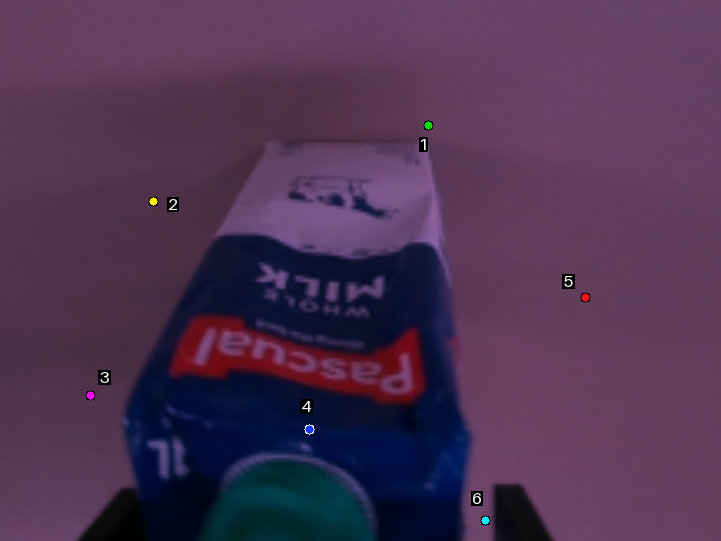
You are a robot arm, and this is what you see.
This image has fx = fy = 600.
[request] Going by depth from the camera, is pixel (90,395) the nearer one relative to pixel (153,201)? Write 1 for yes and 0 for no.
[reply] 0
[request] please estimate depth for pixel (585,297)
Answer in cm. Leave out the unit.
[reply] 31.3
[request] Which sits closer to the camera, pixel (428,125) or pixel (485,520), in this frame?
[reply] pixel (428,125)
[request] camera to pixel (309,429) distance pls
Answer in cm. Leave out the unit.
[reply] 11.7
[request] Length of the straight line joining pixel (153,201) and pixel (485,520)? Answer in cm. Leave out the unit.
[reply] 27.8
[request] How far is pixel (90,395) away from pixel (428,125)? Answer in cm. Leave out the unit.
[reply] 24.2
